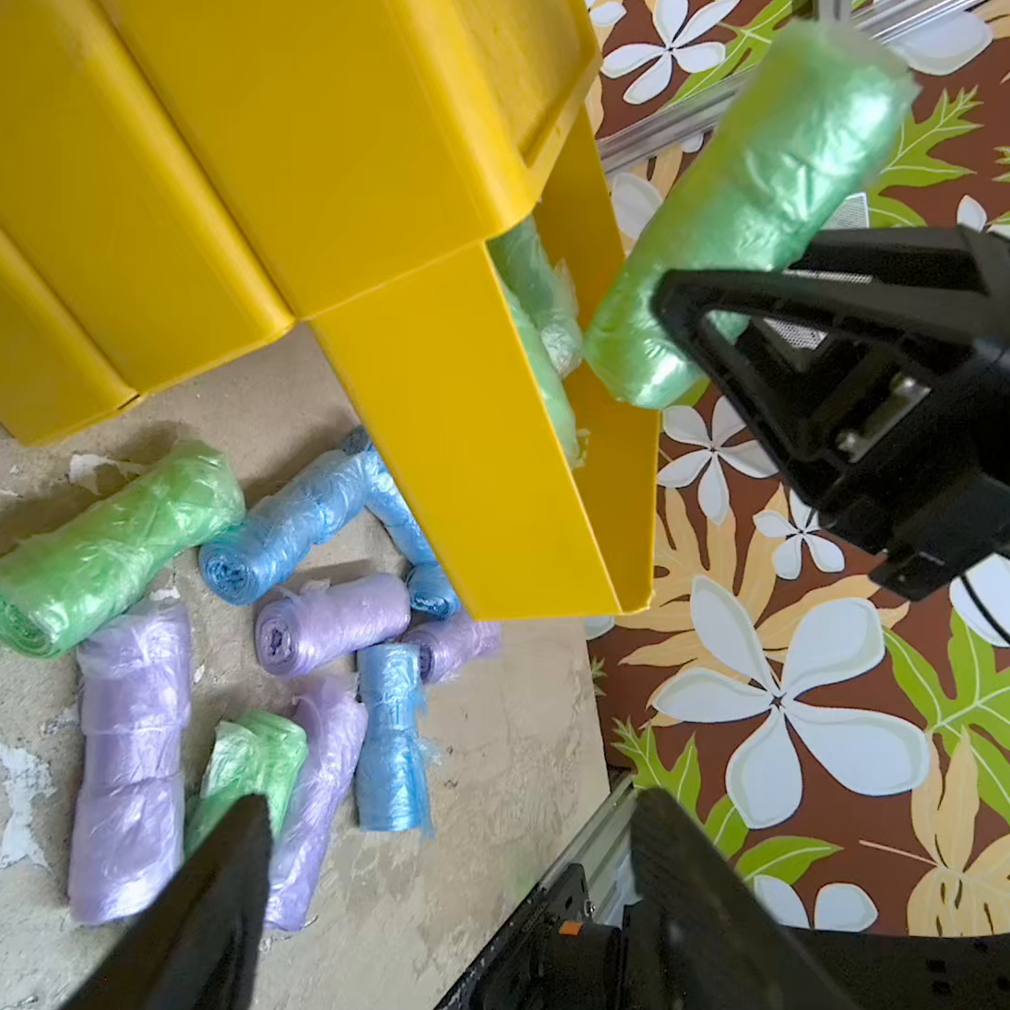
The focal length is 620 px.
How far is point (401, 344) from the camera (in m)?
0.17
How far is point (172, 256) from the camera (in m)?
0.17
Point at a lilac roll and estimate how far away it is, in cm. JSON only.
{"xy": [126, 856], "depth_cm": 22.4}
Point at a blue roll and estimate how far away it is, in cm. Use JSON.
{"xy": [390, 764], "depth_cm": 35.9}
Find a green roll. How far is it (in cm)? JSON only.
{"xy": [71, 575], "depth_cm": 22.3}
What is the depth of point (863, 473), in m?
0.18
